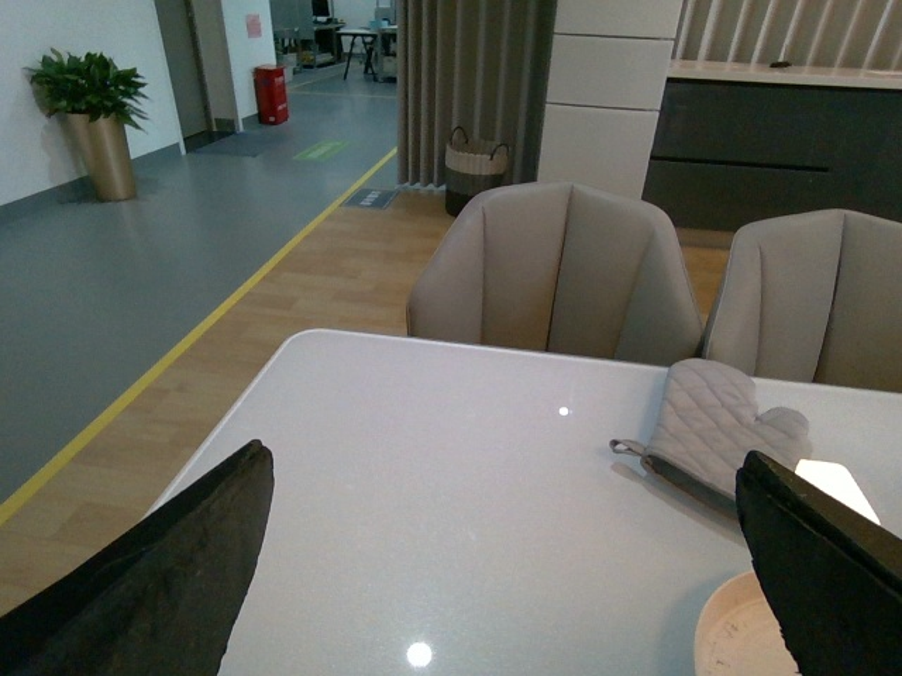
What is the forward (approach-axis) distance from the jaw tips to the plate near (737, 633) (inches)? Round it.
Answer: 7 in
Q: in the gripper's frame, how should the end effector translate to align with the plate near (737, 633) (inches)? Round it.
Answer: 8 in to the right and 13 in down
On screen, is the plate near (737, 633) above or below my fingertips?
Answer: below
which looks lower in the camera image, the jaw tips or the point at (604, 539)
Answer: the point at (604, 539)
